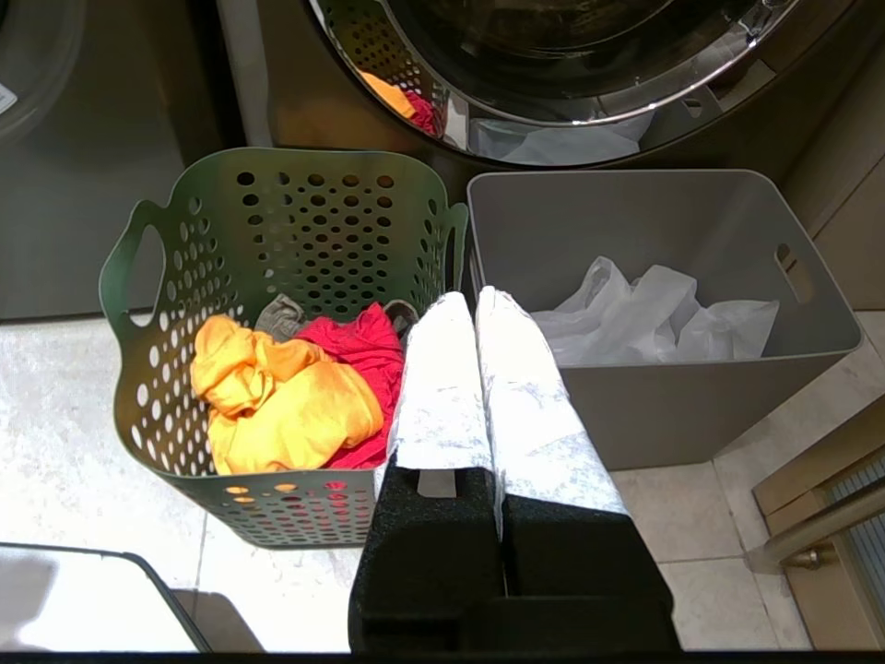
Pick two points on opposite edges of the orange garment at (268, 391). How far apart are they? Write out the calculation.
Real size: about 17.4 cm
Edges: (200, 396), (367, 385)
Apparent size = sqrt((367 - 200)^2 + (396 - 385)^2) = 167 px
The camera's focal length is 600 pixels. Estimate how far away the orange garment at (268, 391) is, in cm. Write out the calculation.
Distance = focal length * real size / apparent size = 600 * 17.4 / 167 = 62.5 cm
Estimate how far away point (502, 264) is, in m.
0.768
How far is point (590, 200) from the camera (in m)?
0.699
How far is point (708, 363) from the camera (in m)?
0.538
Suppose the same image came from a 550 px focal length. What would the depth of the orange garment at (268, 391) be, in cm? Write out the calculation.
Distance = focal length * real size / apparent size = 550 * 17.4 / 167 = 57.3 cm
